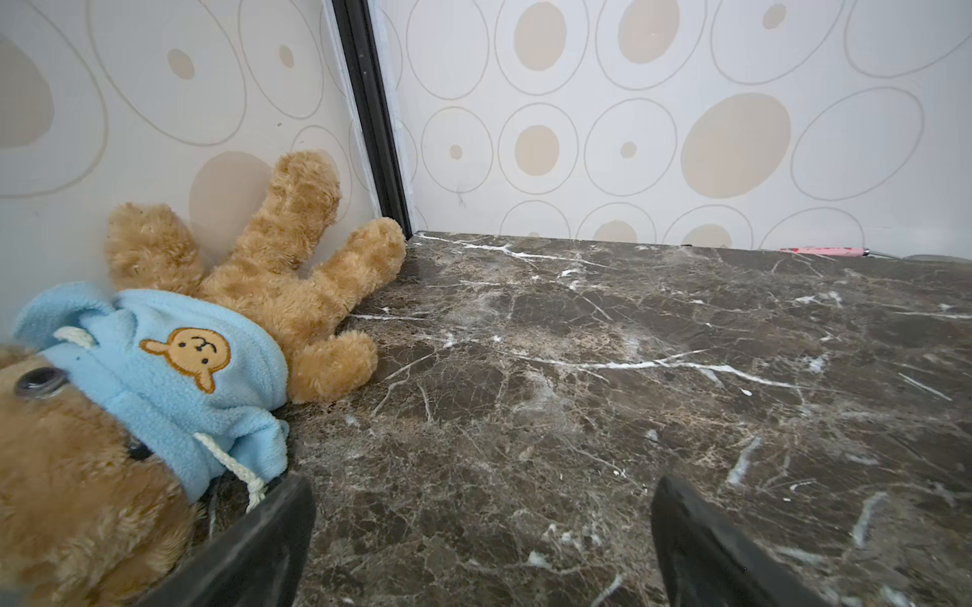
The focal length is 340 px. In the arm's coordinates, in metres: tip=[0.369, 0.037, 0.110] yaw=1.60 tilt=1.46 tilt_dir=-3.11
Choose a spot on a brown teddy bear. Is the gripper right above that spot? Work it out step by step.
Brown teddy bear: at (158, 367)
Spot straight below the gripper: below the picture
Gap right in the picture ~ -0.165 m
Gap up in the picture ~ 0.076 m
Picture right, in the arm's axes = (cos(yaw), sin(yaw)) = (cos(1.60), sin(1.60)) = (-0.029, 1.000)
Picture up, in the arm's axes = (-sin(yaw), cos(yaw)) = (-1.000, -0.029)
Move = gap right * picture right + gap up * picture up = -0.165 * (-0.029, 1.000) + 0.076 * (-1.000, -0.029) = (-0.071, -0.167) m
Target = tip + move = (0.369, 0.037) + (-0.071, -0.167) = (0.298, -0.130) m
Length of the move = sqrt((-0.071)**2 + (-0.167)**2) = 0.181 m
Lined up (within 0.02 m)? 0.181 >= 0.02, so no
